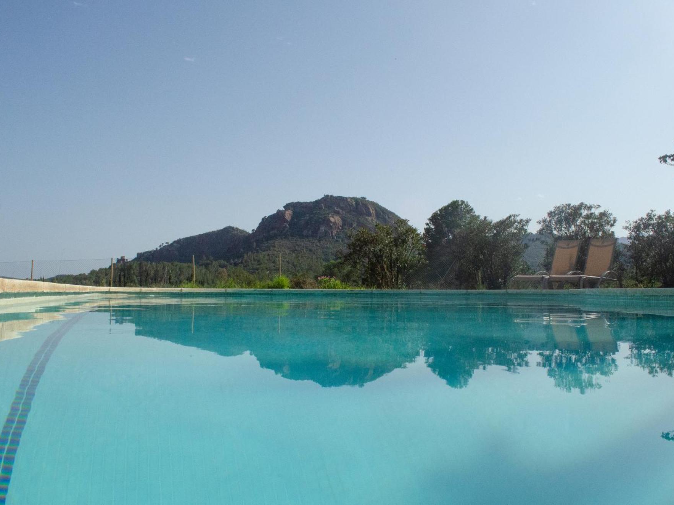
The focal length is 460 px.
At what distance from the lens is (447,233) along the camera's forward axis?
52.4ft

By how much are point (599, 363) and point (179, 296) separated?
34.9 ft

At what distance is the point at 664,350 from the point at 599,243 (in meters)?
7.32

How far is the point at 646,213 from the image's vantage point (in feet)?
34.8

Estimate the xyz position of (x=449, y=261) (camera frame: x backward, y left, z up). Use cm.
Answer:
(-1153, -285, -22)

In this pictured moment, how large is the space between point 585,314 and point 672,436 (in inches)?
204

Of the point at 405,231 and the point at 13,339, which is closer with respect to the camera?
the point at 13,339

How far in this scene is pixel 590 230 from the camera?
11.6 metres

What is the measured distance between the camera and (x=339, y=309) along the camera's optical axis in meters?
7.56

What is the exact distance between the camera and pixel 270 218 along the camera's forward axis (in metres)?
41.3

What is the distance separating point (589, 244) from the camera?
1057 cm

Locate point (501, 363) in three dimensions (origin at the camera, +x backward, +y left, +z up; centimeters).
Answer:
(-287, -103, -70)

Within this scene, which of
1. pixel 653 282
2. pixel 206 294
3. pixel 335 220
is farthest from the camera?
pixel 335 220

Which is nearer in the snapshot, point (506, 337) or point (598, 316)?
point (506, 337)

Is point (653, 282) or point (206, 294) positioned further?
point (206, 294)

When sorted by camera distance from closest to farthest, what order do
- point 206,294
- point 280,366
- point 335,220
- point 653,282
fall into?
point 280,366 < point 653,282 < point 206,294 < point 335,220

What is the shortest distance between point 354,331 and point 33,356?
263 cm

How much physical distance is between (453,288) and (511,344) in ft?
25.8

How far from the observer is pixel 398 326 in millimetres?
4996

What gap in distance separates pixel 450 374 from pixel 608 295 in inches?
243

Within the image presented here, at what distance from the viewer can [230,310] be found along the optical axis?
23.4ft

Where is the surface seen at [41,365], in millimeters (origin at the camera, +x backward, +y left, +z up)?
(-2837, 1808, -689)

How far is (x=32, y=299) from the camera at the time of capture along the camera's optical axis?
8624 mm
